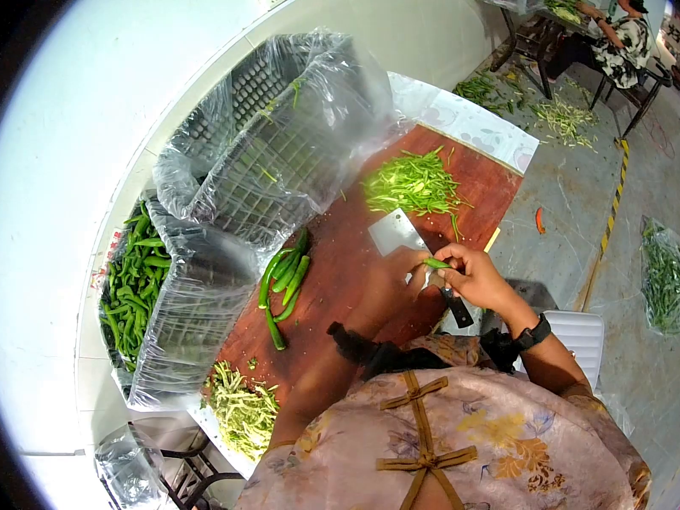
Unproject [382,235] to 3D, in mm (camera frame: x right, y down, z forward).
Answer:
(90, -42, 554)

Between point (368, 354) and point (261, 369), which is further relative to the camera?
point (261, 369)

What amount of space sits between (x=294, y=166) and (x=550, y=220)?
1276mm

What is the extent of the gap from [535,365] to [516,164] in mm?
471

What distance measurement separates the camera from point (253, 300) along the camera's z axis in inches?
24.63

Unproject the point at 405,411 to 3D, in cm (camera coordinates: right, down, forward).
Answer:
(6.7, 17.1, 24.1)

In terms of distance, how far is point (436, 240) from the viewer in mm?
519

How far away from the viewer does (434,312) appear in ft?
1.59

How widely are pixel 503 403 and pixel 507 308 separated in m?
0.14

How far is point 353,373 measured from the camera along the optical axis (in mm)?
341

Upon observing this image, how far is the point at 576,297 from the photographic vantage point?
2.901 feet

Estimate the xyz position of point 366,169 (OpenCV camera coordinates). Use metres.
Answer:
(0.059, -0.207, 0.607)

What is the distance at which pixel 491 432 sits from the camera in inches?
6.25

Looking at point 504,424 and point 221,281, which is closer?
point 504,424

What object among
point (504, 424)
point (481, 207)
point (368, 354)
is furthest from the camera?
point (481, 207)

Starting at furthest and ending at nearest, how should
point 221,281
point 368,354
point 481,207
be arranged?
1. point 221,281
2. point 481,207
3. point 368,354

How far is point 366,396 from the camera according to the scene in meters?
0.29

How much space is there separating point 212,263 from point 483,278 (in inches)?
19.43

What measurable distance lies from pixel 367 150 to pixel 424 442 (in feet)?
1.96

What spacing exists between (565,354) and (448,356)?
0.602ft

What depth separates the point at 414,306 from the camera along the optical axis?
19.58 inches

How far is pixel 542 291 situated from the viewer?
0.96 metres

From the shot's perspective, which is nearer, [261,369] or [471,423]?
[471,423]
